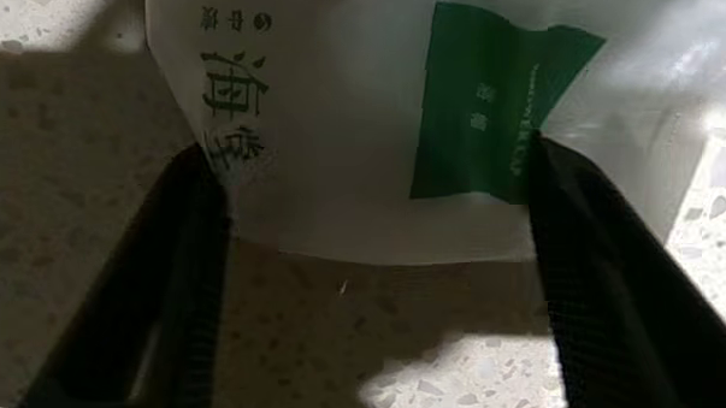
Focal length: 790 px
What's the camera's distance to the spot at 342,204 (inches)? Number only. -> 5.2
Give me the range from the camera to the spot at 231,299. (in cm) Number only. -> 14.7
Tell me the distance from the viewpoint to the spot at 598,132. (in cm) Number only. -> 13.3
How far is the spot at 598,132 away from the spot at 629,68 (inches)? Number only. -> 0.5
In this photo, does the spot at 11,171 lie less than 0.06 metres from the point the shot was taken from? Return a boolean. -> False
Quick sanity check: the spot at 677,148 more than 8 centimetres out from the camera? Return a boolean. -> True
